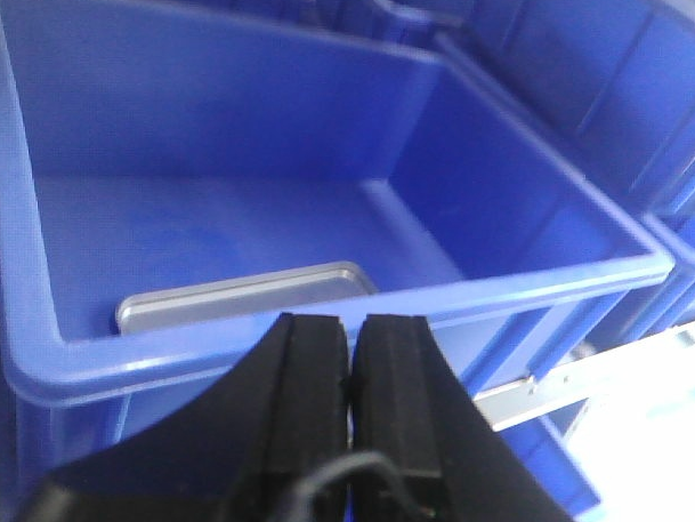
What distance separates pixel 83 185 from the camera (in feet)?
1.65

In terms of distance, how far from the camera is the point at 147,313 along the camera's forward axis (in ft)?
1.44

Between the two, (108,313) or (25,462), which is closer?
(25,462)

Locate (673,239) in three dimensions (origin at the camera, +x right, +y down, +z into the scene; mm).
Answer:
(328, -22, 575)

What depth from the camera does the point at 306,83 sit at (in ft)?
1.81

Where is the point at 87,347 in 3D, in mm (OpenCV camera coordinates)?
(-98, 32, 214)

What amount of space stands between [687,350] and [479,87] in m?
0.46

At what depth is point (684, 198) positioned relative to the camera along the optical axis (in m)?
0.58

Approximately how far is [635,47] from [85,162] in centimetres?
54.8

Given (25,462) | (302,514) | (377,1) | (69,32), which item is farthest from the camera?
(377,1)

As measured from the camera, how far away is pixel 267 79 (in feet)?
1.73

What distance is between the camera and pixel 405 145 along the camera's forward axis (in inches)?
26.66

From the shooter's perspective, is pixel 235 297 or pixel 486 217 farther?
pixel 486 217

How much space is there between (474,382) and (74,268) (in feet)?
1.10

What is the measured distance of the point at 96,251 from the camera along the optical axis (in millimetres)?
462

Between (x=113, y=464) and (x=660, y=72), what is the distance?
0.62 meters

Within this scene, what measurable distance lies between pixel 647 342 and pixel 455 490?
0.72 m

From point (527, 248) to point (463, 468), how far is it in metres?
0.52

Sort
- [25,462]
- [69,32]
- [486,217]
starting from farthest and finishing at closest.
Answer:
[486,217] > [69,32] > [25,462]

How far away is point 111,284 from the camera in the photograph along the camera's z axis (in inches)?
17.56

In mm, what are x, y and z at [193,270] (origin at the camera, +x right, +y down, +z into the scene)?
(-133, 8, 488)

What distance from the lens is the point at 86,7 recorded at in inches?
16.25

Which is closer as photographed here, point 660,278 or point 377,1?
point 660,278
